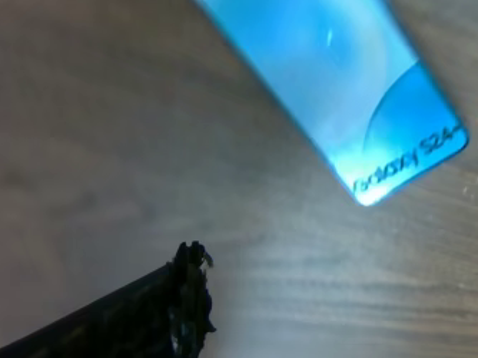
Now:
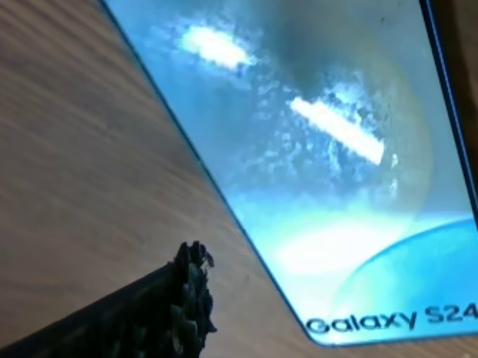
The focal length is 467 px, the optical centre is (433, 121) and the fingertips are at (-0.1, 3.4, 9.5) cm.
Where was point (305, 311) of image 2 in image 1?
[349, 175]
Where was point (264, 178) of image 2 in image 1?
[298, 71]
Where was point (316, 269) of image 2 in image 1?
[346, 136]
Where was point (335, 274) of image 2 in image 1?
[357, 135]
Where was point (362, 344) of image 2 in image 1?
[392, 194]
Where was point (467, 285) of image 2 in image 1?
[434, 114]
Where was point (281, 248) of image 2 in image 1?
[321, 128]
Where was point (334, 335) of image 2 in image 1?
[372, 191]
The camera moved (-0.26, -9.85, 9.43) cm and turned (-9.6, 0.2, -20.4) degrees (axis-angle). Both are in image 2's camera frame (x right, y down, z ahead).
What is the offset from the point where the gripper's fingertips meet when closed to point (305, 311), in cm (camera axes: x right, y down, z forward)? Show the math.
In image 1: (349, 175)
Lens distortion: small
Without the rotation = (349, 175) rotated by (9.6, -0.2, 20.4) degrees = (348, 65)
Shift in y = 65 - 311 = -246 px
Pixels from centre = 65 - 121 = -56 px
Depth = (focal length · move down - pixels from centre · move ahead) / shift = (467 · (-9.85) - (-56) · 9.43) / (-246) = (-4599.95 - (-528.08)) / (-246) = -4071.87 / (-246) = 16.6 cm
Right of the camera = (x - centre x) · depth / focal length = (305 - 433) · 16.6 / 467 = -4.5 cm
Down from the camera = (y - centre y) · depth / focal length = (311 - 121) · 16.6 / 467 = 6.8 cm
From the fingertips = (right, down, depth) - fingertips = (-4.5, 6.8, 16.6) - (-0.1, 3.4, 9.5) = (-4.4, 3.4, 7.1) cm
Between the fingers? no
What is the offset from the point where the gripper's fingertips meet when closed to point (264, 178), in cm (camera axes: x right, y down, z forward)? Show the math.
In image 1: (298, 71)
Lens distortion: small
Without the rotation = (298, 71) rotated by (9.6, -0.2, 20.4) degrees = (332, -56)
Shift in y = -56 - 178 = -234 px
Pixels from centre = -56 - 121 = -177 px
Depth = (focal length · move down - pixels from centre · move ahead) / shift = (467 · (-9.85) - (-177) · 9.43) / (-234) = (-4599.95 - (-1669.11)) / (-234) = -2930.84 / (-234) = 12.5 cm
Right of the camera = (x - centre x) · depth / focal length = (264 - 433) · 12.5 / 467 = -4.5 cm
Down from the camera = (y - centre y) · depth / focal length = (178 - 121) · 12.5 / 467 = 1.5 cm
From the fingertips = (right, down, depth) - fingertips = (-4.5, 1.5, 12.5) - (-0.1, 3.4, 9.5) = (-4.4, -1.9, 3.0) cm
Between the fingers? no
